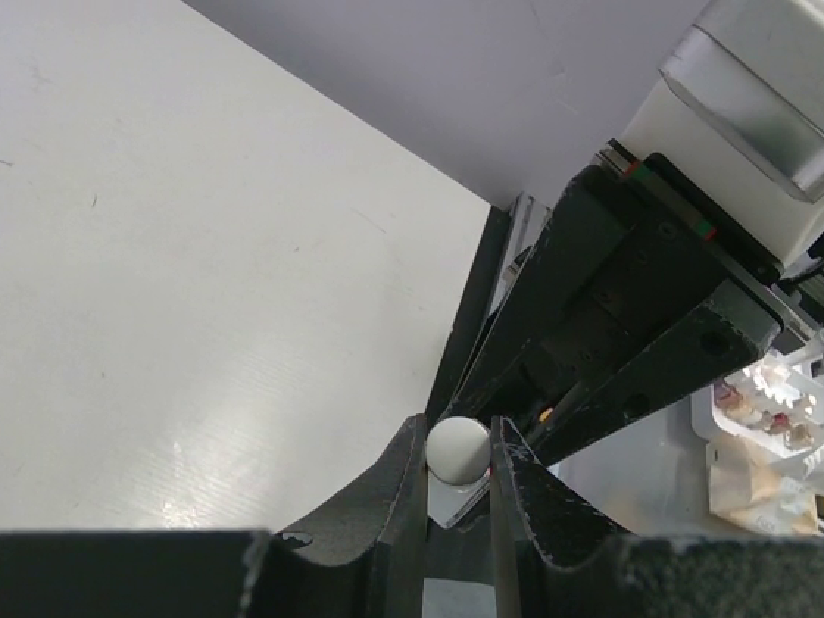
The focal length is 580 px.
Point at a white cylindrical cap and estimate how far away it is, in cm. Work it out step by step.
Pixel: (458, 440)
Opposite edges: (458, 417), (458, 484)
Size in pixels = 484 − 417 = 67 px
Real size ≈ 1.5 cm
Depth = focal length × real size / size in pixels = 580 × 1.5 / 67 = 13.0 cm
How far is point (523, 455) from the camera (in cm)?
11.4
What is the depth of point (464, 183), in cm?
79.6
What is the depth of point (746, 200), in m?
0.153
